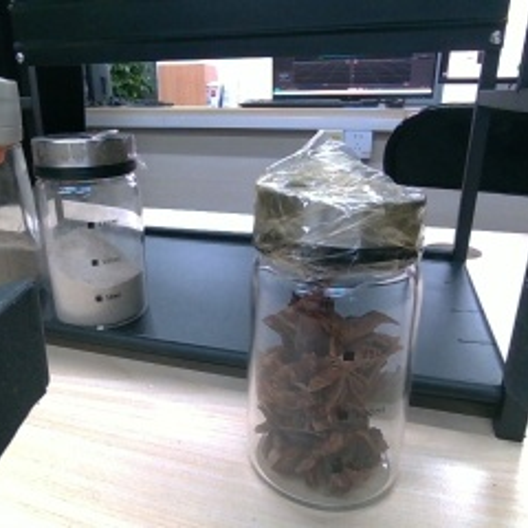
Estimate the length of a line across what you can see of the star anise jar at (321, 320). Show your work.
Actual size ~ 6.2 cm
Endpoints: (253, 318), (415, 323)
Size in the image = sqrt((415 - 253)**2 + (323 - 318)**2) = 162 px
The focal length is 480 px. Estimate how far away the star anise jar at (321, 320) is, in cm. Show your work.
Distance = focal length * actual size / size in the image = 480 * 6.2 / 162 = 18.4 cm
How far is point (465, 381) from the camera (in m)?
0.248
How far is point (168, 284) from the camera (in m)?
0.411
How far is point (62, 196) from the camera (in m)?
0.303
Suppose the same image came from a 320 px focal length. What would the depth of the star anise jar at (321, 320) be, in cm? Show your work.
Distance = focal length * actual size / size in the image = 320 * 6.2 / 162 = 12.2 cm
